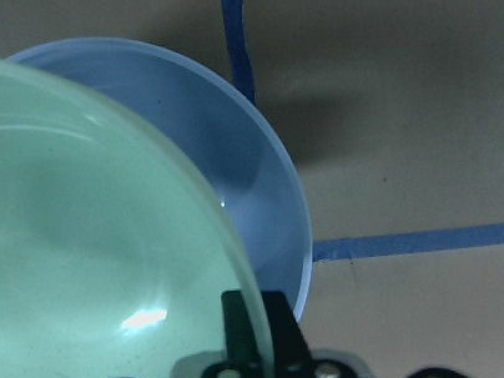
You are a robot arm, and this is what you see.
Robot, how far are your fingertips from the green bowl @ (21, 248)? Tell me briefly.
The green bowl @ (21, 248) sits 86 mm from the gripper's fingertips.
